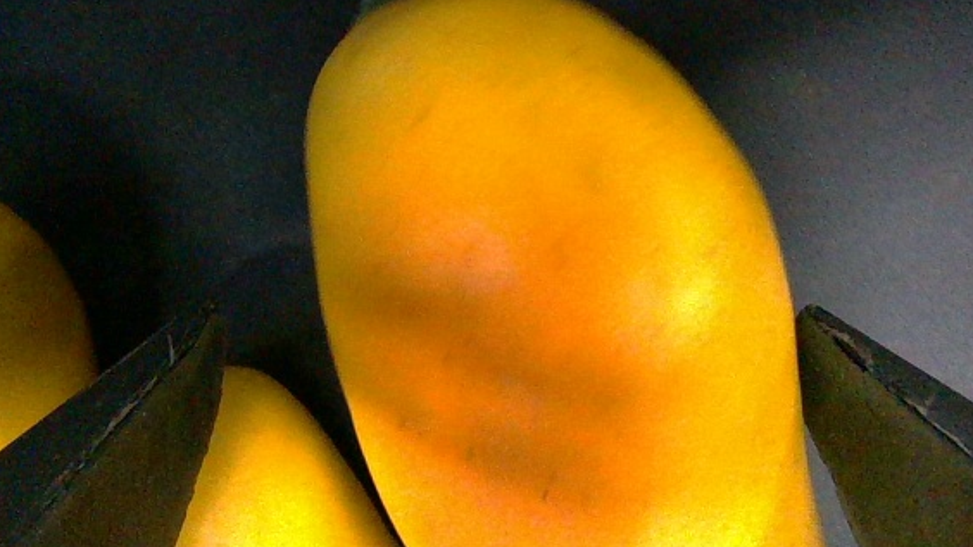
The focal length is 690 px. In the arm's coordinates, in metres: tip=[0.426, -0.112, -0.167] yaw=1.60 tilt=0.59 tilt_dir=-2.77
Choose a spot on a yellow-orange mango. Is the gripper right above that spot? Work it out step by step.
Yellow-orange mango: at (554, 304)
Spot straight below the gripper: (504, 326)
Offset right in the image ~ 0.009 m
Offset up in the image ~ 0.008 m
Image right, in the arm's axes = (cos(yaw), sin(yaw)) = (cos(1.60), sin(1.60)) = (-0.029, 1.000)
Image up, in the arm's axes = (-sin(yaw), cos(yaw)) = (-1.000, -0.029)
Move = offset right * image right + offset up * image up = 0.009 * (-0.029, 1.000) + 0.008 * (-1.000, -0.029) = (-0.008, 0.009) m
Target = tip + move = (0.426, -0.112) + (-0.008, 0.009) = (0.418, -0.103) m
Distance to move = sqrt((-0.008)**2 + 0.009**2) = 0.012 m
Lined up (within 0.02 m)? 0.012 < 0.02, so yes
